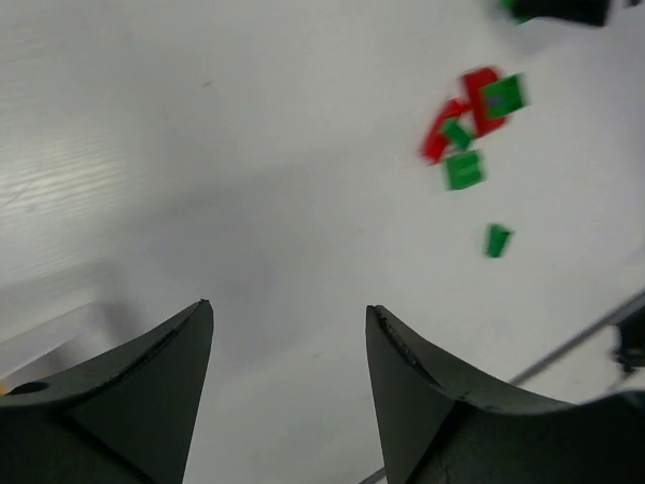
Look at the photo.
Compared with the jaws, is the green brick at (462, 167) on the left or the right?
Right.
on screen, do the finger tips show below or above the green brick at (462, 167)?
Below.
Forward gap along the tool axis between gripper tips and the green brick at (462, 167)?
246 millimetres.
